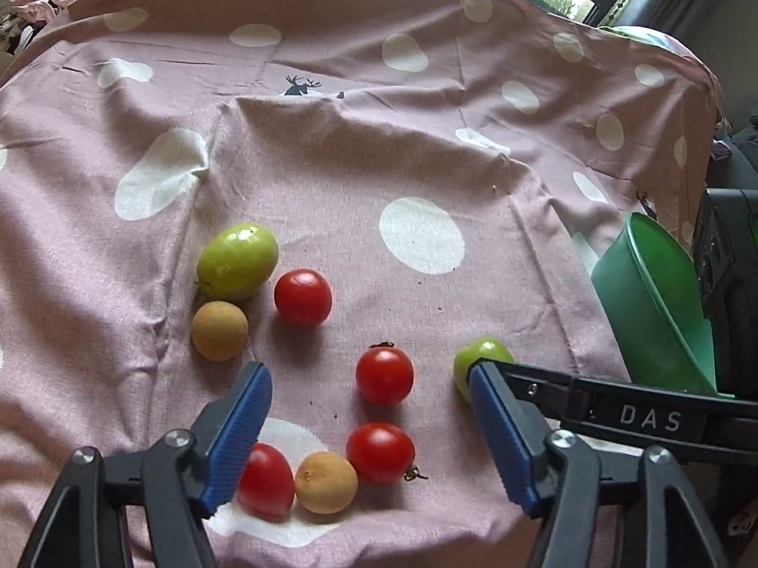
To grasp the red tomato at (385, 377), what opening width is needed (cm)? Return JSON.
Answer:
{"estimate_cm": 2.8}
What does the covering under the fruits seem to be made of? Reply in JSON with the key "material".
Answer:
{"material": "fabric"}
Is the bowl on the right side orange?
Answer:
No, it's green.
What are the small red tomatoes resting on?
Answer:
The red tomatoes are resting on a pink cloth with white spots.
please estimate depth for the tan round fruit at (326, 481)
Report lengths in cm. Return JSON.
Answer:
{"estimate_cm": 11.9}
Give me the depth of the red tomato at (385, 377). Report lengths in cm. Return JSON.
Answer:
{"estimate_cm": 15.6}
